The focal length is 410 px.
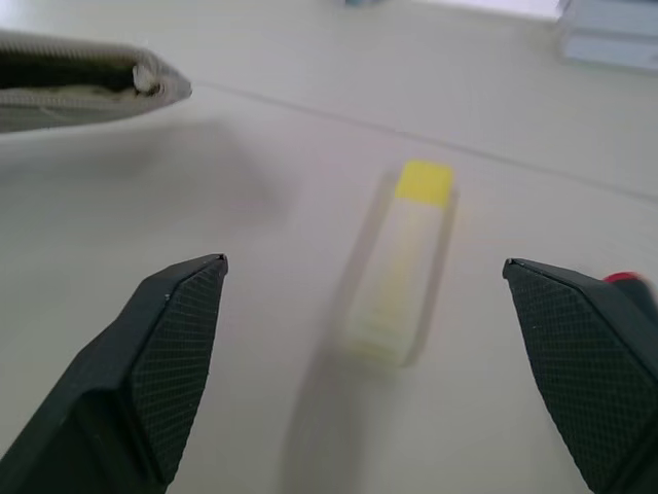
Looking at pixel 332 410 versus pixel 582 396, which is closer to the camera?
pixel 582 396

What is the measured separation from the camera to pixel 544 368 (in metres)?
0.083

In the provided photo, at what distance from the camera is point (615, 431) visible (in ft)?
0.207

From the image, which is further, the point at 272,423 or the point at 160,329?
the point at 272,423

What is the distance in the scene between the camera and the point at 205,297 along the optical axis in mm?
84

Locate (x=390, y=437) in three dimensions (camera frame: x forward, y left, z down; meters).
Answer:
(0.120, -0.020, 0.057)

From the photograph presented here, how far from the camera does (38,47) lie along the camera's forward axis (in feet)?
0.468

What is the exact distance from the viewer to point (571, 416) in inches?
2.90

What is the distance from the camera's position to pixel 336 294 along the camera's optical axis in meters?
0.158

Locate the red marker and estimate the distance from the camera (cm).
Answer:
(622, 276), 15.4 cm

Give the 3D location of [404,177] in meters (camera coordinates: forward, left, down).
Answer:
(0.206, -0.041, -0.035)

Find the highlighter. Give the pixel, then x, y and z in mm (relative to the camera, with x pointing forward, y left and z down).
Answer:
[396,268], at (167, -29, 9)

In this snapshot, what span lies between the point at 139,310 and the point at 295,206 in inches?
5.33

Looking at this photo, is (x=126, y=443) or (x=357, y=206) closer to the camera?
(x=126, y=443)

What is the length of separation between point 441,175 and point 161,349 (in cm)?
18.0

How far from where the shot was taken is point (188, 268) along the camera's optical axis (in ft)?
0.275

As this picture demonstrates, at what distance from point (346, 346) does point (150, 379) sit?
89 mm

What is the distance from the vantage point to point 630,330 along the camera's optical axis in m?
0.064
